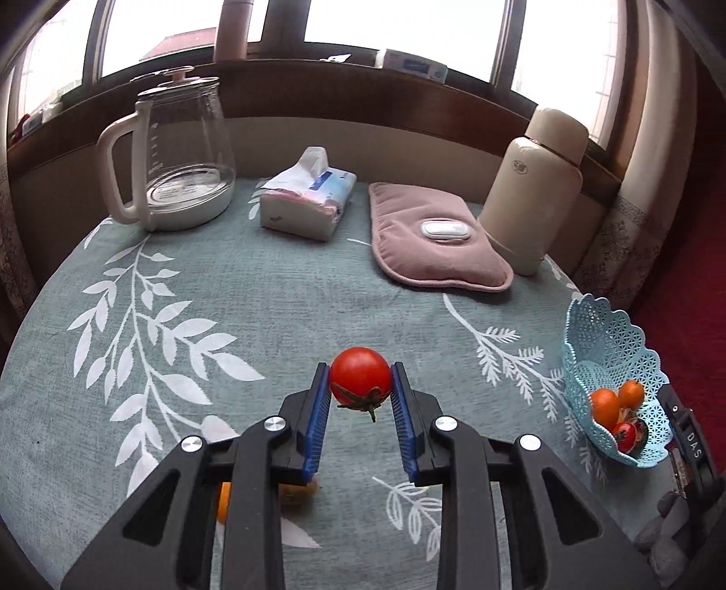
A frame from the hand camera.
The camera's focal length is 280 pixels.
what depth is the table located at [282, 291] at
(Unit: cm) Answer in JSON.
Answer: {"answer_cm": 24.3}
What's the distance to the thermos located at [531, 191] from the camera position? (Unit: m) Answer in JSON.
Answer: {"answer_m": 0.291}
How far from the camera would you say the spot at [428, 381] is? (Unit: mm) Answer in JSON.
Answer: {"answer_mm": 206}
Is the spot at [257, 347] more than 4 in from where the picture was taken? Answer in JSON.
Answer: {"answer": true}
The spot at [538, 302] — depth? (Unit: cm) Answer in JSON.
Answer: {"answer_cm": 30.8}
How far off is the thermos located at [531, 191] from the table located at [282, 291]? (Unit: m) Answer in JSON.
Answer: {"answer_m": 0.322}
